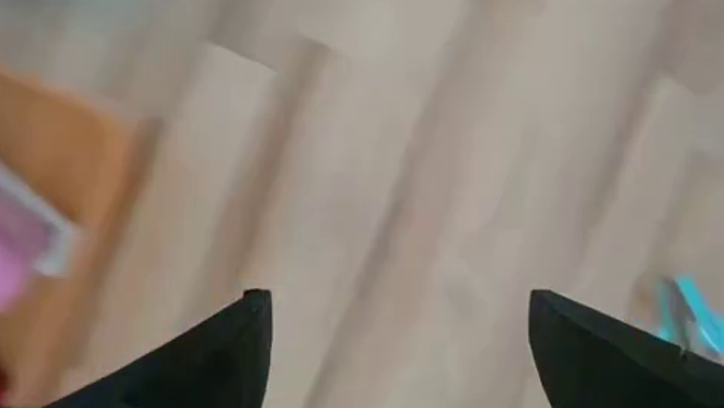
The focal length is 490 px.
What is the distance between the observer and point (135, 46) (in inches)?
10.83

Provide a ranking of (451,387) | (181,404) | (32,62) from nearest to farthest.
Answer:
(181,404) < (32,62) < (451,387)

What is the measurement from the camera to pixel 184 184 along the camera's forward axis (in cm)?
28.2

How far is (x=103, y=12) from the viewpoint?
27.2 cm

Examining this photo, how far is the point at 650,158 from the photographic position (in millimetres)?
333

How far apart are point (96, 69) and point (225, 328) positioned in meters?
0.245

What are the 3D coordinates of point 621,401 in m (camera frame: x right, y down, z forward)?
(0.040, 0.031, 0.074)

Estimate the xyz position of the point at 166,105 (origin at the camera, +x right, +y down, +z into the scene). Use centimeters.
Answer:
(-11.0, -5.5, 27.9)

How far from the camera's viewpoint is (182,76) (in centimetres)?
28.0

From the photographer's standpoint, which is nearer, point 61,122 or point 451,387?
point 61,122

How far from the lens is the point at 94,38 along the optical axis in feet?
0.891

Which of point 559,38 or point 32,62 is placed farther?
point 559,38

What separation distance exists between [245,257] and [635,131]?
26.7 cm

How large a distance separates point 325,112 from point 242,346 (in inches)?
8.87

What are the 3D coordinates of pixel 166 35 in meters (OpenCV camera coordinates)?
(-0.109, -0.094, 0.278)

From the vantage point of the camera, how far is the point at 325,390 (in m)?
0.302

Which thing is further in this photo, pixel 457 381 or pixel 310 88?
pixel 457 381

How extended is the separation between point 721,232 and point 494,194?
6.92 inches

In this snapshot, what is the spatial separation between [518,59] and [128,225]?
0.255 m

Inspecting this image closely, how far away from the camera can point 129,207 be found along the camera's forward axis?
0.911 ft

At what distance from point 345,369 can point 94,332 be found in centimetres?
14.9

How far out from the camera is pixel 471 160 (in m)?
0.311

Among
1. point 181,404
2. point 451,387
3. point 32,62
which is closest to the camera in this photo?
point 181,404
